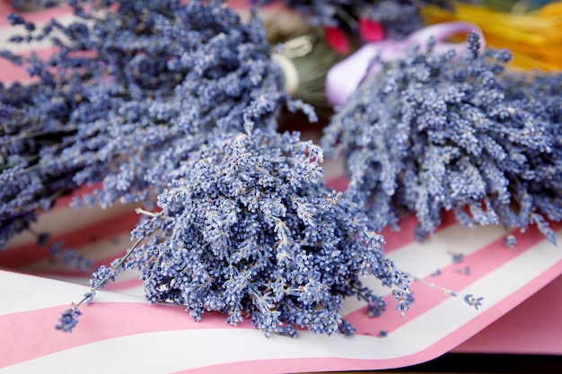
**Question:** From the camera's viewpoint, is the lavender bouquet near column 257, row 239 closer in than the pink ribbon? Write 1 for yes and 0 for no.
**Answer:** 1

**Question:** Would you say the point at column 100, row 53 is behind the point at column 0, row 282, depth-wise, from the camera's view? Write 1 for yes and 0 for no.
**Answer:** 1

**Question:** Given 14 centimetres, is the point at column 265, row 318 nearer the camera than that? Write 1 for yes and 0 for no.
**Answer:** 0

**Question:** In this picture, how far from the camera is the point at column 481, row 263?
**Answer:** 39.2 centimetres

